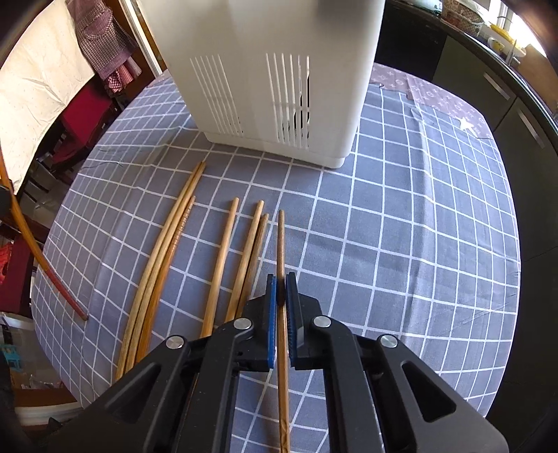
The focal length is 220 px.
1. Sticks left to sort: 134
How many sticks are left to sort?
There are 134 sticks left to sort.
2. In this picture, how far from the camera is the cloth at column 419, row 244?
5.4 inches.
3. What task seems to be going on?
The gripper seems to be picking up thin sticks, perhaps to put them in a container.
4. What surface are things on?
A table with a checked cloth
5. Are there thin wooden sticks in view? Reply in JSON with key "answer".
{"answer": "yes"}
